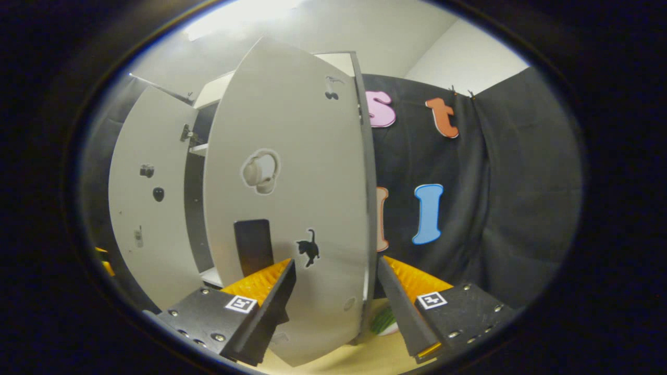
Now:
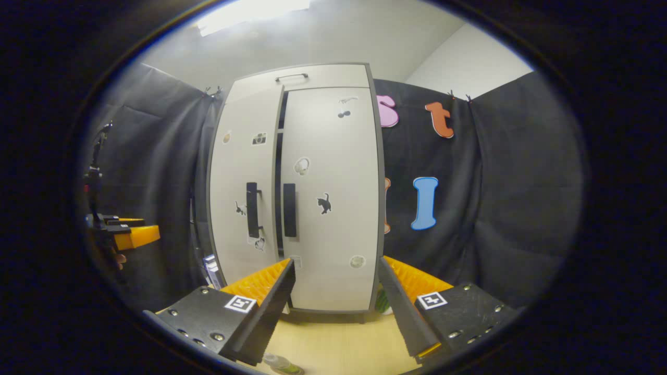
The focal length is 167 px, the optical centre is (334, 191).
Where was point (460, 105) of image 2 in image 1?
[463, 102]
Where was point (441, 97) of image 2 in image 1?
[442, 93]
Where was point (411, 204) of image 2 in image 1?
[413, 216]
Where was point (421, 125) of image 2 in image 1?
[422, 124]
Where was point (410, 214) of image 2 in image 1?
[411, 227]
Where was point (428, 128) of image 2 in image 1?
[430, 128]
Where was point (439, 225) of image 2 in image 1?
[444, 237]
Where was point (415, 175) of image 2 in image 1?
[416, 182]
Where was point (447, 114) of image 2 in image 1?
[450, 111]
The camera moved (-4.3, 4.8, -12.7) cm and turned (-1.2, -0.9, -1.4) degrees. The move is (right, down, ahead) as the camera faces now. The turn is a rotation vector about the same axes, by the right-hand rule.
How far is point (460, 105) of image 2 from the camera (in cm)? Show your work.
Same point in image 1: (463, 102)
Lens distortion: too large to triangulate
Estimated depth ≈ 79.5 cm
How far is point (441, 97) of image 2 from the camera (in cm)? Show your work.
Same point in image 1: (442, 93)
Lens distortion: too large to triangulate
Estimated depth ≈ 81.2 cm
